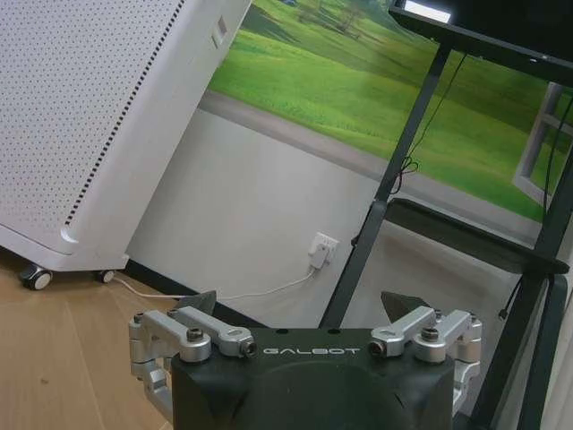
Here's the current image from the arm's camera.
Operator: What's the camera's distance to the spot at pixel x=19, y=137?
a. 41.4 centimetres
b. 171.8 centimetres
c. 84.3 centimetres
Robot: c. 84.3 centimetres
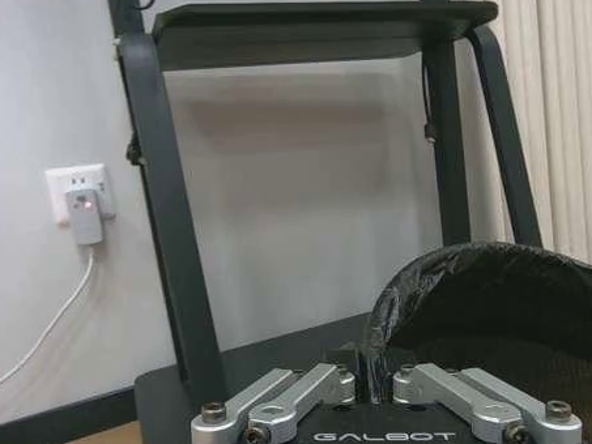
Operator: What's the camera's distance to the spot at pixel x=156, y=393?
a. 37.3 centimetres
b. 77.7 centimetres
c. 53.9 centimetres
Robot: b. 77.7 centimetres
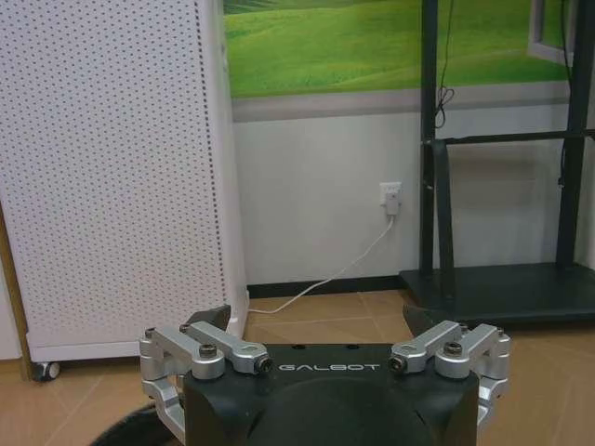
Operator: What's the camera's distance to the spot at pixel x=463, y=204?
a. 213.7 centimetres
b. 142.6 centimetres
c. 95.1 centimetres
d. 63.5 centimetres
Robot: b. 142.6 centimetres
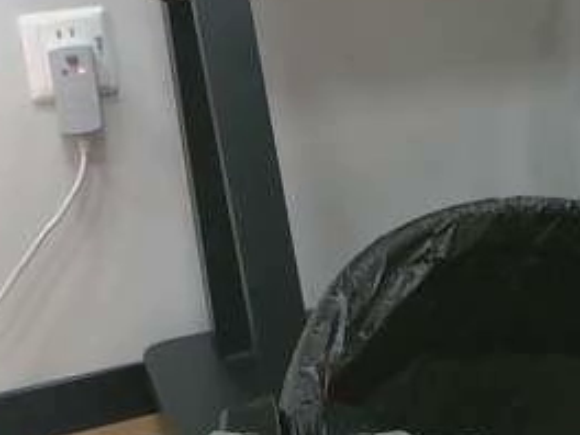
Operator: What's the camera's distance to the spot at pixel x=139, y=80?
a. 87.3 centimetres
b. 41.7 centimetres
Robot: a. 87.3 centimetres
